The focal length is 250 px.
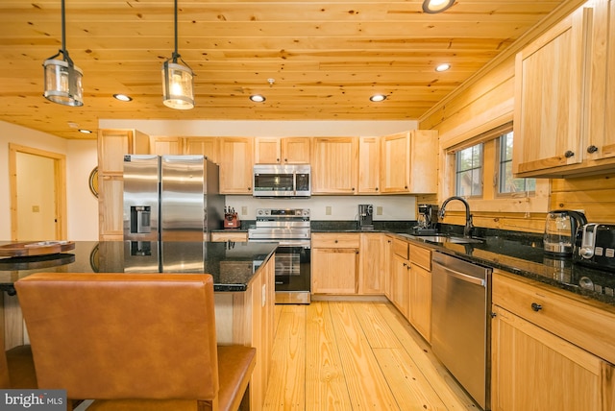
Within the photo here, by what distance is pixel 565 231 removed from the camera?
1.42m

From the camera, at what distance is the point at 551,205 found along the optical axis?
1.68m

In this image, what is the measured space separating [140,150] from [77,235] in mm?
2914

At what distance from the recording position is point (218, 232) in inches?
123

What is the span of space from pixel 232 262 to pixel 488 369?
1.52m

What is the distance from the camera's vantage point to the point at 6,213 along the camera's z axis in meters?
3.80

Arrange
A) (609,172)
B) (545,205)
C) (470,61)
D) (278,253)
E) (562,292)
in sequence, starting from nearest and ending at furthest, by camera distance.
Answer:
(562,292), (609,172), (545,205), (470,61), (278,253)

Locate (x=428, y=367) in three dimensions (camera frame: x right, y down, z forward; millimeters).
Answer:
(918, 1233, 1924)

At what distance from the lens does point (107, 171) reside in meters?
3.17

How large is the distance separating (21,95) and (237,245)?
335 cm

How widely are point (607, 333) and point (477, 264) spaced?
619 mm

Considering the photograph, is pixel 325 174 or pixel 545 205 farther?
pixel 325 174

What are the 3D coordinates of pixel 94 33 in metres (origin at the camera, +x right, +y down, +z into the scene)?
(-1.53, -1.24, 1.82)

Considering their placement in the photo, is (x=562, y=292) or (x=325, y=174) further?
(x=325, y=174)

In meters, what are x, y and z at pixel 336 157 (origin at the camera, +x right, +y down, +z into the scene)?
(0.39, -0.65, 3.40)

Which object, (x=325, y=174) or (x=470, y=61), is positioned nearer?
(x=470, y=61)

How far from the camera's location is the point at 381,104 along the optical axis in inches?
122

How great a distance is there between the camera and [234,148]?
3420 millimetres

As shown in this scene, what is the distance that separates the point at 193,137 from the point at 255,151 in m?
0.84

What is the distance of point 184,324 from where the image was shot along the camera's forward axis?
0.70 m

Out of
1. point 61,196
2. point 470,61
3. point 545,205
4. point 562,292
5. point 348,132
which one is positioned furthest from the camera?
point 61,196

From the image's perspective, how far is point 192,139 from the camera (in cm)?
340

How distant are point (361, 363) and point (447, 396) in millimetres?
579
